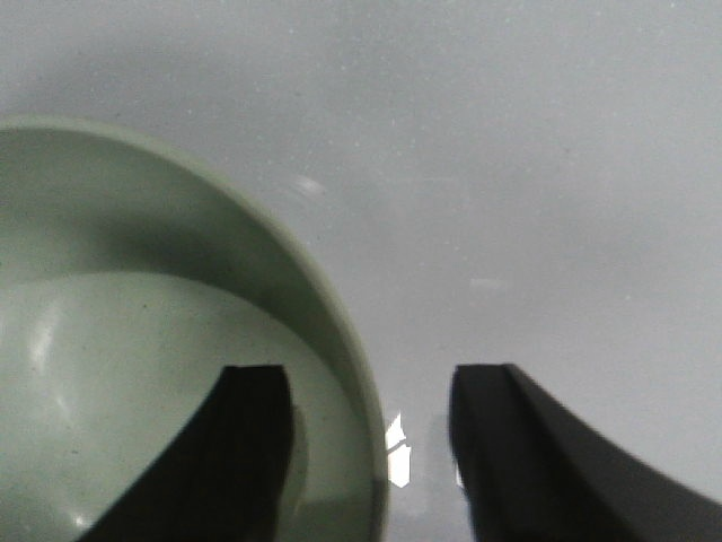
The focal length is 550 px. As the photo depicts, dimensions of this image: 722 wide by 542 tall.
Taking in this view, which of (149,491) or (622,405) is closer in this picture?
(149,491)

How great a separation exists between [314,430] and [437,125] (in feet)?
0.296

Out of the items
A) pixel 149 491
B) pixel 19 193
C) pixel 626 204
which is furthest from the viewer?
pixel 626 204

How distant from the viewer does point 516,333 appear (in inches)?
6.26

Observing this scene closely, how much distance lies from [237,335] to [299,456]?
3.7 cm

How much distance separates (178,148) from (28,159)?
4.2cm

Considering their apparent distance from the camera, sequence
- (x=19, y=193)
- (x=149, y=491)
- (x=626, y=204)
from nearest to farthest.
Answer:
1. (x=149, y=491)
2. (x=19, y=193)
3. (x=626, y=204)

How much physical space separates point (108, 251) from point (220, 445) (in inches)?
3.26

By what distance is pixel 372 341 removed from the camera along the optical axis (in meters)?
0.162

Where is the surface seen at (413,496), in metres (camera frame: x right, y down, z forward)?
(0.017, 0.071, 0.166)

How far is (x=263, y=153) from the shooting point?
6.25 inches

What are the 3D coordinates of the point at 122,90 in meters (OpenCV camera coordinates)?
(-0.067, -0.048, 0.161)

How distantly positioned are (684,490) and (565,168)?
10.0 cm

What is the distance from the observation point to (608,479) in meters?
0.074

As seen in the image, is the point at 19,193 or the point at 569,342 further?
the point at 569,342

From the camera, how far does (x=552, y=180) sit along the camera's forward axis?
0.154 meters

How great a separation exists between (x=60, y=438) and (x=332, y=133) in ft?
0.377

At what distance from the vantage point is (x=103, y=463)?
15.9cm

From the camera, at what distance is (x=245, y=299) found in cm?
15.3

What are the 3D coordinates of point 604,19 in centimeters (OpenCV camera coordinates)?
(6.6, -6.4, 15.0)

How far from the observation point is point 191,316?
0.508 feet

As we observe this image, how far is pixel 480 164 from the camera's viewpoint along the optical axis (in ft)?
0.511
